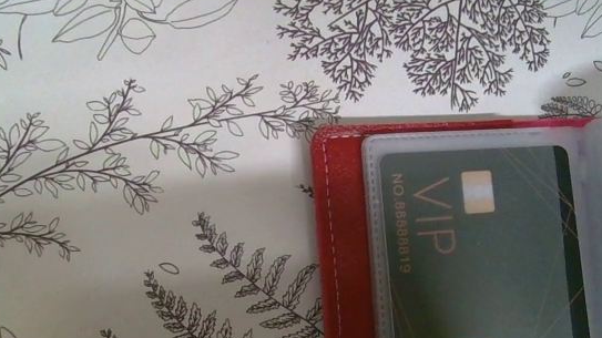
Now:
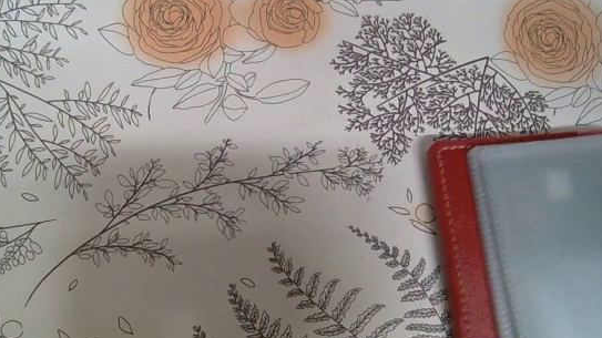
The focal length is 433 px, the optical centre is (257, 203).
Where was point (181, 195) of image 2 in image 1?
[72, 159]
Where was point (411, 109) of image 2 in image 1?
[374, 26]
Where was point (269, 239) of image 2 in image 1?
[195, 210]
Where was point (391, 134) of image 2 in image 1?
[349, 61]
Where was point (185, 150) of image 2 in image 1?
[74, 97]
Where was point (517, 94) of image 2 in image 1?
[508, 1]
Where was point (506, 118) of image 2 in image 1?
[494, 32]
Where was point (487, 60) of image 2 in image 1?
out of view
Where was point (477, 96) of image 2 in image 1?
[457, 6]
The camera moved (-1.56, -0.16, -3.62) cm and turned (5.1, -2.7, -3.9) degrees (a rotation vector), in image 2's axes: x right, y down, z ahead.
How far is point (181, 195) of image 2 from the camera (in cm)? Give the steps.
Same point in image 1: (72, 159)
Lens distortion: small
Without the rotation = (72, 159) rotated by (-5.1, 2.7, 3.9) degrees = (99, 187)
Shift in x = 99 - 181 = -82 px
Pixels from centre = 99 - 257 = -158 px
Depth = (focal length × move right - pixels from centre × move ahead) / shift = (433 × (-1.56) - (-158) × (-3.62)) / (-82) = (-675.48 - 571.96) / (-82) = -1247.44 / (-82) = 15.2 cm
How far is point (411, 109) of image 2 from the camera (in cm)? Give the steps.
Same point in image 1: (374, 26)
Lens distortion: small
Without the rotation = (374, 26) rotated by (-5.1, 2.7, 3.9) degrees = (403, 76)
Shift in y = 76 - 109 = -33 px
Pixels from centre = 76 - 203 = -127 px
Depth = (focal length × move down - pixels from centre × move ahead) / shift = (433 × (-0.16) - (-127) × (-3.62)) / (-33) = (-69.28 - 459.74) / (-33) = -529.02 / (-33) = 16.0 cm
